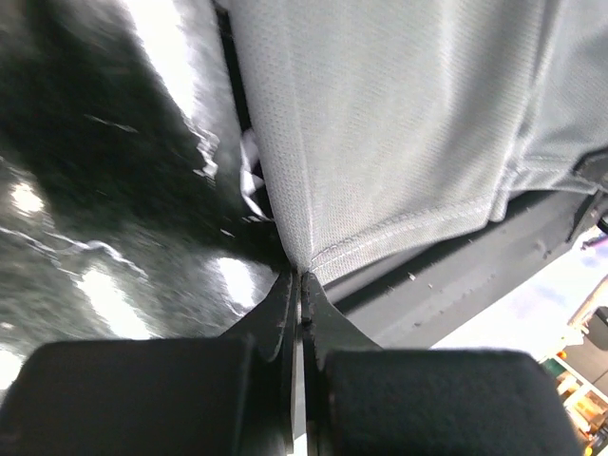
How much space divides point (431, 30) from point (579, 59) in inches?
4.16

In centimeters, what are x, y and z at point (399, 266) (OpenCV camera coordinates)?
(5.7, 2.1, 22.4)

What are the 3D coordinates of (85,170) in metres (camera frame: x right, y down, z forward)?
(-0.055, -0.015, 0.092)

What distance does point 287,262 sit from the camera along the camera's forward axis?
0.15 meters

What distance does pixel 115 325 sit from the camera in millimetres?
126

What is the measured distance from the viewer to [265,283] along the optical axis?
0.16 metres

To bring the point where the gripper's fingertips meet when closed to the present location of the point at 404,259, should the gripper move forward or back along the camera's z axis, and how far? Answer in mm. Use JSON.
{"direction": "forward", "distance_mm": 73}

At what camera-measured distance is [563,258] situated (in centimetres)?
39.4

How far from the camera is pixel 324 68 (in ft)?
0.34

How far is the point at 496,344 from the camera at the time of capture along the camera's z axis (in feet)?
1.52

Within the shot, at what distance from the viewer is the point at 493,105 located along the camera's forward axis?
0.15 m

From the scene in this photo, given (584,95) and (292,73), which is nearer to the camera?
(292,73)

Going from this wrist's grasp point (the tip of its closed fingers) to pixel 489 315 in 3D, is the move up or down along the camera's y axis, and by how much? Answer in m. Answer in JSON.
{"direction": "down", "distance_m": 0.065}

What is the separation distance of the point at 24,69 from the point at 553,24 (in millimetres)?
179

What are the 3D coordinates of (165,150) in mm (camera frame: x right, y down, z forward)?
(-38, -22, 100)

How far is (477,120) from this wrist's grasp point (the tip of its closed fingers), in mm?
98

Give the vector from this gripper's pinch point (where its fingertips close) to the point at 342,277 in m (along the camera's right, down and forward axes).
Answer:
(0.021, 0.005, 0.043)

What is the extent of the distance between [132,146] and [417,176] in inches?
4.24

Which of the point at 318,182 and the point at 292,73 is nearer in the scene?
the point at 292,73

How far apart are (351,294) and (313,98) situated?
0.434 ft

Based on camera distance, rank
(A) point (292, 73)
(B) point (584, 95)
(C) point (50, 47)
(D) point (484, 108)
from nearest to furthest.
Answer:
1. (C) point (50, 47)
2. (A) point (292, 73)
3. (D) point (484, 108)
4. (B) point (584, 95)

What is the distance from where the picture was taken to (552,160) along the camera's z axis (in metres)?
0.20

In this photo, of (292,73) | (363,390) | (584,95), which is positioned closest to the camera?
(363,390)

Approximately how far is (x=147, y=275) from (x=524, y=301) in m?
0.42

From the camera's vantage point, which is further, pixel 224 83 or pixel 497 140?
pixel 497 140

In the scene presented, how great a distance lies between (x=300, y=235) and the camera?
13.3cm
